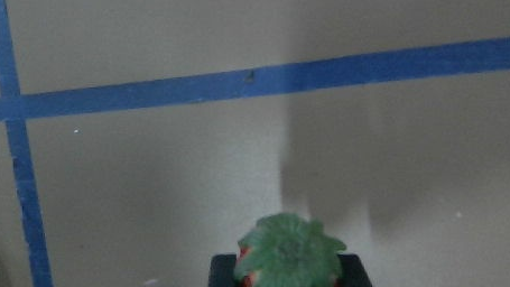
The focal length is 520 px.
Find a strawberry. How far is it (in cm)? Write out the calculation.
Pixel: (287, 269)
Edges: (234, 268), (339, 282)
Size in pixels = sqrt((339 - 234)**2 + (282 - 268)**2) = 106 px
Actual size ~ 2.8 cm
Distance from the camera = focal length * actual size / size in pixels = 520 * 2.8 / 106 = 13.7 cm
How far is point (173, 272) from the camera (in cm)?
19.7
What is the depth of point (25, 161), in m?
0.21
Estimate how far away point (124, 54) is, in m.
0.19
